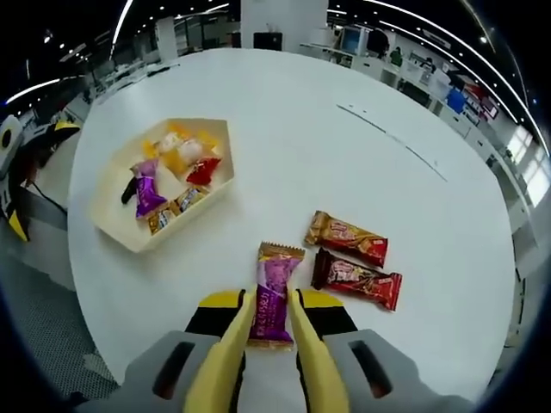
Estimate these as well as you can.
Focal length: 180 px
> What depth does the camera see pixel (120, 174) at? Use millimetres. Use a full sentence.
Pixel (120, 174) lies at roughly 202 millimetres from the camera.
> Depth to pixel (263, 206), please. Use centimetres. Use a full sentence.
Seen from the camera, pixel (263, 206) lies at a depth of 19.0 centimetres.
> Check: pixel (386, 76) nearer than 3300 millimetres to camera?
yep
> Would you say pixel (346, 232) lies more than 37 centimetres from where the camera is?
nope
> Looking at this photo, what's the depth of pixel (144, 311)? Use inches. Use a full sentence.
From where the picture was taken, pixel (144, 311) is about 4.8 inches away.
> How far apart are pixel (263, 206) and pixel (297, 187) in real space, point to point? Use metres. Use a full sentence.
As the crow flies, pixel (263, 206) to pixel (297, 187) is 0.047 metres.
